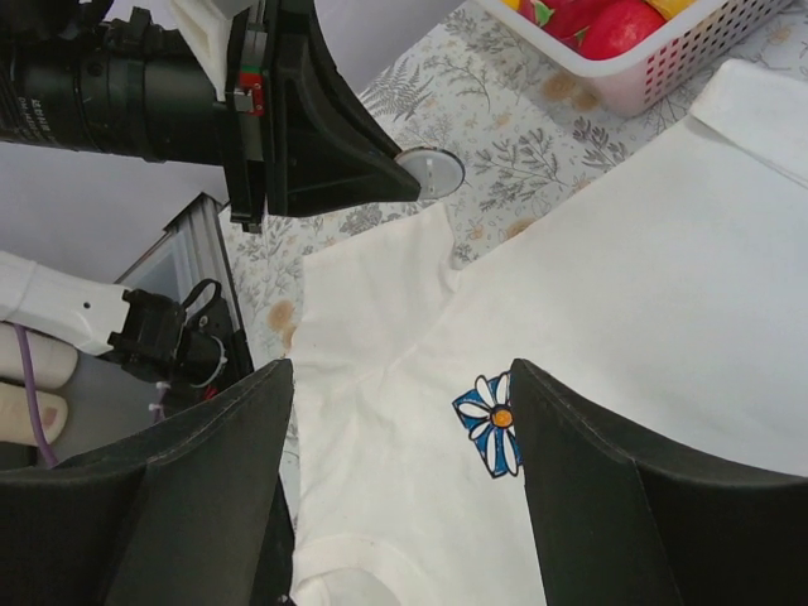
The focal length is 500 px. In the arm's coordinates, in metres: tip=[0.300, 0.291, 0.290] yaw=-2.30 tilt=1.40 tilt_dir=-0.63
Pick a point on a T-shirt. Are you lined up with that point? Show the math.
T-shirt: at (654, 293)
Going straight down, the gripper lands at: (585, 494)
Offset right in the picture ≈ 0.077 m
Offset up in the picture ≈ 0.143 m
Picture right, in the arm's axes = (cos(yaw), sin(yaw)) = (cos(-2.30), sin(-2.30)) = (-0.666, -0.746)
Picture up, in the arm's axes = (-sin(yaw), cos(yaw)) = (0.746, -0.666)
Move = offset right × picture right + offset up × picture up = 0.077 × (-0.666, -0.746) + 0.143 × (0.746, -0.666) = (0.055, -0.153) m
Target = tip + move = (0.300, 0.291) + (0.055, -0.153) = (0.355, 0.138) m
Length of the move = √(0.055² + (-0.153)²) = 0.163 m
Lined up (within 0.02 m)? 0.163 ≥ 0.02, so no
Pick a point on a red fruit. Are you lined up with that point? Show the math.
Red fruit: at (626, 22)
Going straight down, the gripper lands at: (585, 494)
Offset right in the picture ≈ 0.109 m
Offset up in the picture ≈ 0.342 m
Picture right, in the arm's axes = (cos(yaw), sin(yaw)) = (cos(-2.30), sin(-2.30)) = (-0.666, -0.746)
Picture up, in the arm's axes = (-sin(yaw), cos(yaw)) = (0.746, -0.666)
Move = offset right × picture right + offset up × picture up = 0.109 × (-0.666, -0.746) + 0.342 × (0.746, -0.666) = (0.183, -0.309) m
Target = tip + move = (0.300, 0.291) + (0.183, -0.309) = (0.483, -0.018) m
Length of the move = √(0.183² + (-0.309)²) = 0.359 m
Lined up (within 0.02 m)? 0.359 ≥ 0.02, so no
